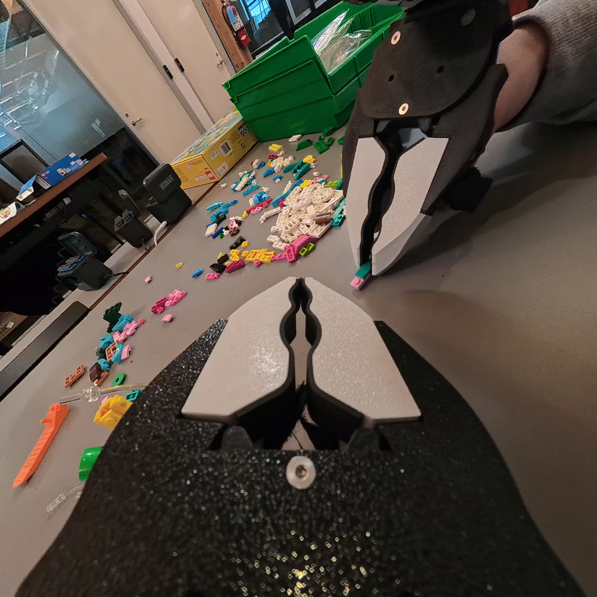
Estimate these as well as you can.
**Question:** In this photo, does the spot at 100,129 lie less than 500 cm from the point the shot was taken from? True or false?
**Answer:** True.

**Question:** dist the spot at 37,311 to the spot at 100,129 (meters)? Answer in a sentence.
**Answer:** Between the spot at 37,311 and the spot at 100,129, the distance is 2.698 m.

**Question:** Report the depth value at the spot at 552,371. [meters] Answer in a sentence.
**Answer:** From where the picture was taken, the spot at 552,371 is about 0.118 m away.

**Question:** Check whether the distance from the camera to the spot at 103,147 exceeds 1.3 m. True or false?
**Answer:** True.

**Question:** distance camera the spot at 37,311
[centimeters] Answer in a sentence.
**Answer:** The camera is separated from the spot at 37,311 by 162.8 cm.

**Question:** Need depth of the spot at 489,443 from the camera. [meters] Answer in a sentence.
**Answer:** The distance between the lens and the spot at 489,443 is 0.058 m.

